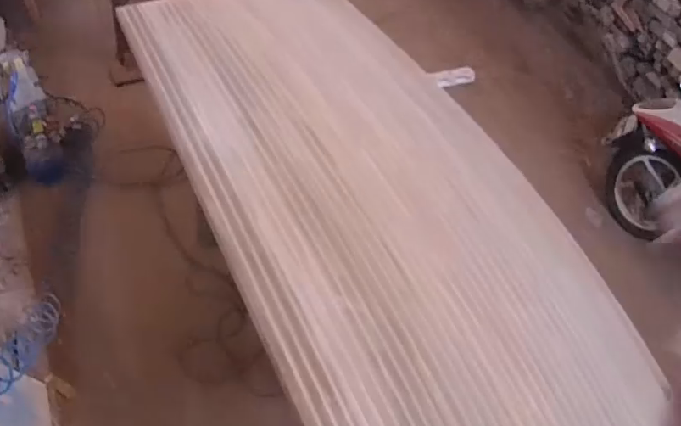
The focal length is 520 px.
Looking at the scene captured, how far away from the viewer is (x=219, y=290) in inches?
66.33

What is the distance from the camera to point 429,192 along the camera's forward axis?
1.101 meters

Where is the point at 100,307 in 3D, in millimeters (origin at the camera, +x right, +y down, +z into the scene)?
(-753, 303, 1511)

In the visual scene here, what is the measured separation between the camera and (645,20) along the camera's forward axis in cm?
239.0

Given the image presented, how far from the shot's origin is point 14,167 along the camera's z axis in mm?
1809

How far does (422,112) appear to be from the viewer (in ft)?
4.211

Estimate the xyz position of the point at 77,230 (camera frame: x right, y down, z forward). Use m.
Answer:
(-0.934, 0.059, 1.700)

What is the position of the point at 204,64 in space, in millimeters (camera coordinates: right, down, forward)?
(-331, -376, 1246)

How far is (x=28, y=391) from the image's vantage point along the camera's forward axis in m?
1.233

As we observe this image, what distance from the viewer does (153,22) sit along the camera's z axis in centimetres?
136.8

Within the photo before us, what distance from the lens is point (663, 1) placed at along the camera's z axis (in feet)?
7.334

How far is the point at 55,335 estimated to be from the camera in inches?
53.48
